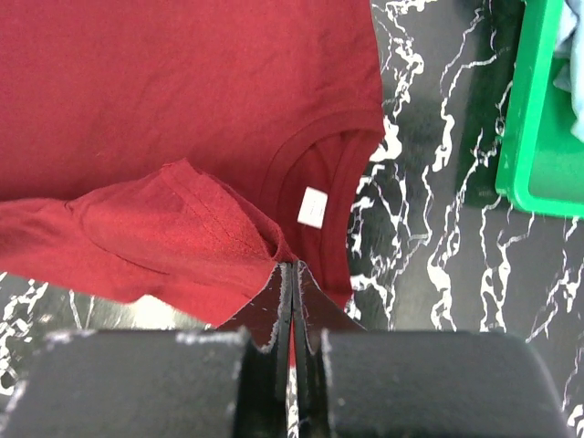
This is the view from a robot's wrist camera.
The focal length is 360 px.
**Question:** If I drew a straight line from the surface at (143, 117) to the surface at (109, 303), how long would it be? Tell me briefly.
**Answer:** It comes to 19.3 centimeters.

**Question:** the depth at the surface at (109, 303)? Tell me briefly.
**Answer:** About 36.7 centimeters from the camera.

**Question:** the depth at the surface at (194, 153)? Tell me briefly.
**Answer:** I'd say 34.8 centimeters.

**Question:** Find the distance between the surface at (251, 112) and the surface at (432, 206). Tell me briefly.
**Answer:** Approximately 19.7 centimeters.

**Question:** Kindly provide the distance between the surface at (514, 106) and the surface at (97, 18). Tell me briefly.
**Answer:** Best guess: 39.9 centimeters.

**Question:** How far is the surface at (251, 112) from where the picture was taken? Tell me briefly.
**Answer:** About 34.4 centimeters from the camera.

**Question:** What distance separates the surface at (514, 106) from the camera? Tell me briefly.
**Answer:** I'd estimate 31.0 centimeters.

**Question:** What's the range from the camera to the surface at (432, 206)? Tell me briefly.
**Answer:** Somewhere near 34.4 centimeters.

